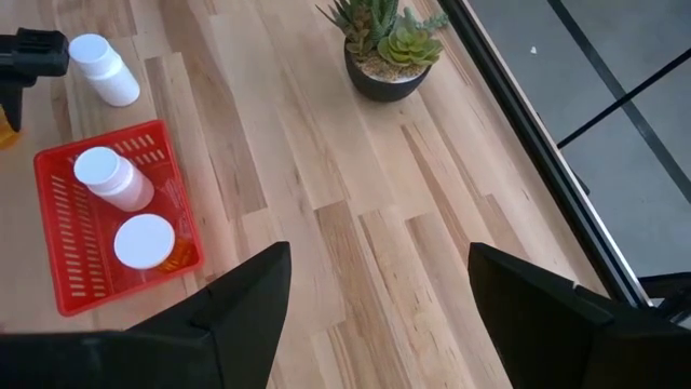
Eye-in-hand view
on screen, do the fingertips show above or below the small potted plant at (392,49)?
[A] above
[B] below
[B]

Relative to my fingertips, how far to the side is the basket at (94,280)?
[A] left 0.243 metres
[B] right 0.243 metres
[A]

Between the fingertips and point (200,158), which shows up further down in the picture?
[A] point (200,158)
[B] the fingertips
[B]

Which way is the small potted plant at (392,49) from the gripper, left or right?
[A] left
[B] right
[B]

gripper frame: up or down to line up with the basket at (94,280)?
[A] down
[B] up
[A]

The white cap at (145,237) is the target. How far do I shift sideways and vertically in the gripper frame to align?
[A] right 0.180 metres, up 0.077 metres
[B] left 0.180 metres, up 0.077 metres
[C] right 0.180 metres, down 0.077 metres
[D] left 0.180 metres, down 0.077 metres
[D]

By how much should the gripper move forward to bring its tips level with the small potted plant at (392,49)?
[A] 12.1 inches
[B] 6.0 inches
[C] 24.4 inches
[A]

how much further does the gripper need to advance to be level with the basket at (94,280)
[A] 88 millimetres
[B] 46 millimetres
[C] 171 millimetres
[C]

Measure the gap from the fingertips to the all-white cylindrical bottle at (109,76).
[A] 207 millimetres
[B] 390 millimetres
[B]

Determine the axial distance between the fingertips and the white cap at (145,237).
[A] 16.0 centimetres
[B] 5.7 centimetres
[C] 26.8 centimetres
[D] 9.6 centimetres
[A]

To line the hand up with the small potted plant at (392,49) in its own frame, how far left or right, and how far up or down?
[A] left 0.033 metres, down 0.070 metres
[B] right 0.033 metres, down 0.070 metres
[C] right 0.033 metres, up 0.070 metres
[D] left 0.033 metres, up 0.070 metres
[C]

